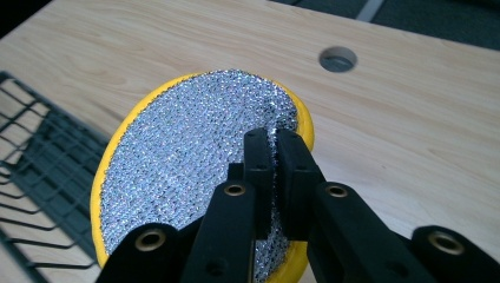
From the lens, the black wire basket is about 30.7 centimetres away.
